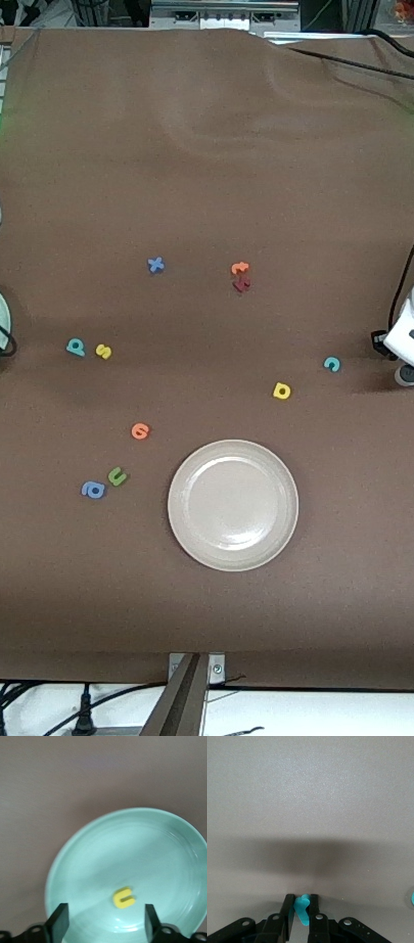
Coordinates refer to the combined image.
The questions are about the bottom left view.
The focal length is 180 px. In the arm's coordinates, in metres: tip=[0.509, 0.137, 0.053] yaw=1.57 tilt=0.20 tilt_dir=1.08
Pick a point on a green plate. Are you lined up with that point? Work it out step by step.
Green plate: pixel (173, 851)
Going straight down, the gripper lands at: (102, 888)
Gap right in the picture ≈ 0.089 m
Gap up in the picture ≈ 0.041 m
Picture right, in the arm's axes = (cos(yaw), sin(yaw)) = (cos(1.57), sin(1.57)) = (0.001, 1.000)
Picture up, in the arm's axes = (-sin(yaw), cos(yaw)) = (-1.000, 0.001)
Move = gap right × picture right + gap up × picture up = 0.089 × (0.001, 1.000) + 0.041 × (-1.000, 0.001) = (-0.041, 0.089) m
New position = tip + move = (0.509, 0.137) + (-0.041, 0.089) = (0.468, 0.226) m
Length of the move = √((-0.041)² + 0.089²) = 0.098 m
Lined up (within 0.02 m)? 0.098 ≥ 0.02, so no
